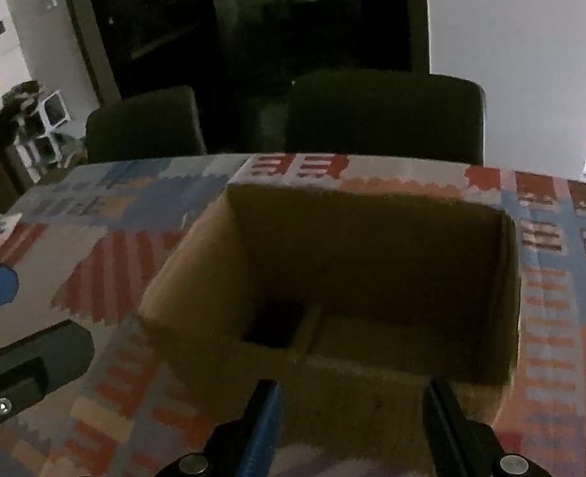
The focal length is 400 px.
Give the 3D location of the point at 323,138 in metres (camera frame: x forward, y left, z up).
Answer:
(0.721, -0.053, 0.187)

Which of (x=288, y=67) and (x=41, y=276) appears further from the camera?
(x=288, y=67)

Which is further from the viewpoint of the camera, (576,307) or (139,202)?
(139,202)

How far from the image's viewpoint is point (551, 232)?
423 millimetres

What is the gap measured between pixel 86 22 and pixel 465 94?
5.934 feet

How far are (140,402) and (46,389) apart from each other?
1.011ft

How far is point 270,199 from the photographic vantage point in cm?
32.6

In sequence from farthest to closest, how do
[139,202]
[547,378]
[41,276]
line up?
[139,202], [41,276], [547,378]

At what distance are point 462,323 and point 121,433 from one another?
0.351 m

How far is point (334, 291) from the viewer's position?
366 mm

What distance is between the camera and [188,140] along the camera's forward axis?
0.860 m

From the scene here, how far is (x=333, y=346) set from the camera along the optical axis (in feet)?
1.172

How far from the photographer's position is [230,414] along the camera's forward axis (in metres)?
0.302

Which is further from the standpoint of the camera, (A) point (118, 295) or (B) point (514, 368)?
(A) point (118, 295)

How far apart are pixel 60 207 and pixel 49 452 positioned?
58.8 cm

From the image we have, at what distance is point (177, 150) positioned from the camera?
873 mm

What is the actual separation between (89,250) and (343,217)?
0.489 metres

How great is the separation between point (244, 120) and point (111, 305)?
1.388 m

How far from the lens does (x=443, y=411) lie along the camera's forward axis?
0.302 feet

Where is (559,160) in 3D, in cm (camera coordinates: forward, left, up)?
(118.6, -95.0, 31.3)

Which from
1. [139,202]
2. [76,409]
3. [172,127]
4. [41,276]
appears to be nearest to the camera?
[76,409]

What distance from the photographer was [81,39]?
1558mm

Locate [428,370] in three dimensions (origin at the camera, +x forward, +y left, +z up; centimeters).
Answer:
(31.6, -11.7, -11.4)
